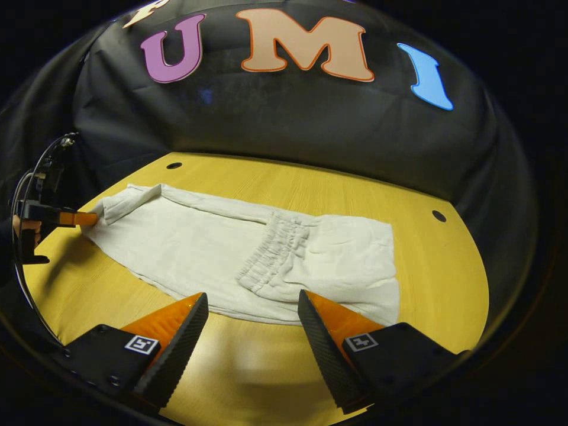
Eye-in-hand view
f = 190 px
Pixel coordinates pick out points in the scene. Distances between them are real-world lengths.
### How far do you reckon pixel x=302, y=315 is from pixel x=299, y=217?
about 8.7 inches

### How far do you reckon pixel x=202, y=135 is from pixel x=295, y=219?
about 20.4 inches

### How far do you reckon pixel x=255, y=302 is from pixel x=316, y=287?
about 3.0 inches

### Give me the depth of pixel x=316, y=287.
about 8.3 inches

